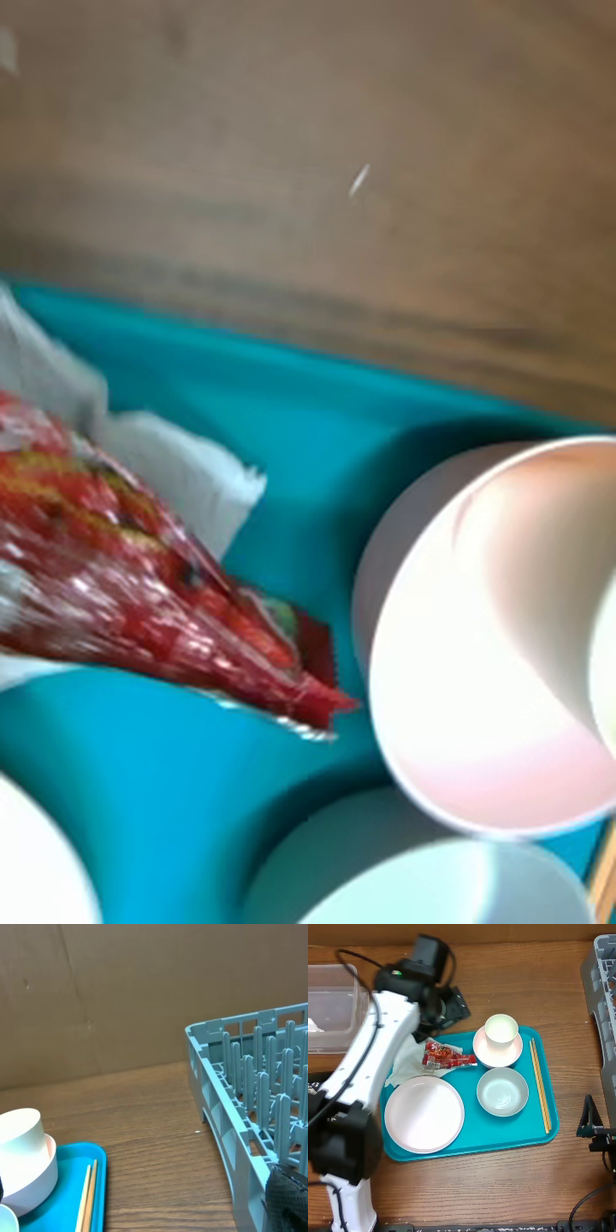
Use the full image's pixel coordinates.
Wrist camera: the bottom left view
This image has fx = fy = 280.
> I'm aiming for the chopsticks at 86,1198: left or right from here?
left
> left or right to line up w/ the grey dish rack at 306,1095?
right
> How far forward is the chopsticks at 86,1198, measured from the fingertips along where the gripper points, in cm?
14.9 cm
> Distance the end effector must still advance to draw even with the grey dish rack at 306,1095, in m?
0.219 m
